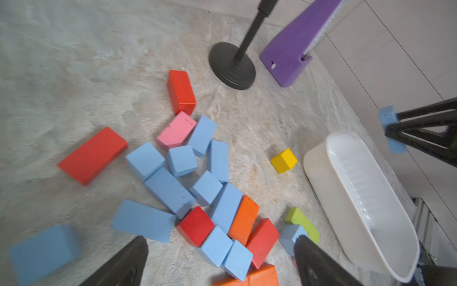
If the blue block at (46, 251) and the blue cube at (145, 160) were towed in a line straight toward the camera, would the blue block at (46, 251) be in front? yes
A horizontal scan of the image sees the blue block at (46, 251) before the blue cube at (145, 160). At which edge, right or left, does the scan finish? right
If a zoomed-in crop is centered on the blue block at (46, 251) and I want it on the blue cube at (145, 160) instead, which way do I slide the crop, right or left? right
To bring the camera into contact with one of the blue cube at (145, 160) or the blue block at (46, 251), which needs more travel? the blue cube
